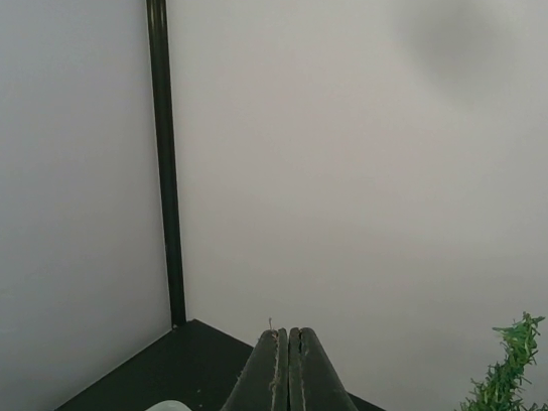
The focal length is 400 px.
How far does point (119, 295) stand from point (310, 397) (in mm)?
943

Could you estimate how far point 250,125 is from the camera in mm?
791

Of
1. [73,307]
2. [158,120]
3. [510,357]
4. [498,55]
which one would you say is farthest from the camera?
[158,120]

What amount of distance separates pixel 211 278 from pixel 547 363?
70.2cm

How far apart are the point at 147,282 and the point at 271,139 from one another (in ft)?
1.617

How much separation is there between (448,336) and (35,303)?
764 millimetres

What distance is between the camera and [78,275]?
0.812 m

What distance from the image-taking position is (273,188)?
80.2 cm

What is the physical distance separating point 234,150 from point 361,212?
0.983 ft

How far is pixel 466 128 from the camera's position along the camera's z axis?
57.4 centimetres

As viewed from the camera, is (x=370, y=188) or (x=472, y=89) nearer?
(x=472, y=89)

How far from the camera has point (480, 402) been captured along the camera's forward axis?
30.8 centimetres

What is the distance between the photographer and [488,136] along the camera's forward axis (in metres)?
0.560

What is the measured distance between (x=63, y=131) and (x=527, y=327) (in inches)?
30.19

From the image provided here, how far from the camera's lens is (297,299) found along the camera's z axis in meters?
0.844

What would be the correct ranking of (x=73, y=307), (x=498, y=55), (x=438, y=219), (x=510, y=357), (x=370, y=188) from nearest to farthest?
(x=510, y=357) → (x=498, y=55) → (x=438, y=219) → (x=370, y=188) → (x=73, y=307)

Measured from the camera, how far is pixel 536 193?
0.545m

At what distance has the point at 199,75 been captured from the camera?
830 millimetres

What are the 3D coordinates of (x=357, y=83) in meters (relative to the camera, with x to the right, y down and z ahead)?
(0.136, -0.200, 0.648)

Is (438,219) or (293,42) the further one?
(293,42)

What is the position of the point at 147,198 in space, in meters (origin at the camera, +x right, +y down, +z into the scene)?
(-0.299, -0.015, 0.933)

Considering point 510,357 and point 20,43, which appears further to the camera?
point 20,43

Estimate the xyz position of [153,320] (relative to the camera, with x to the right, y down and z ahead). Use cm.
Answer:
(-31.3, 30.1, 102.1)
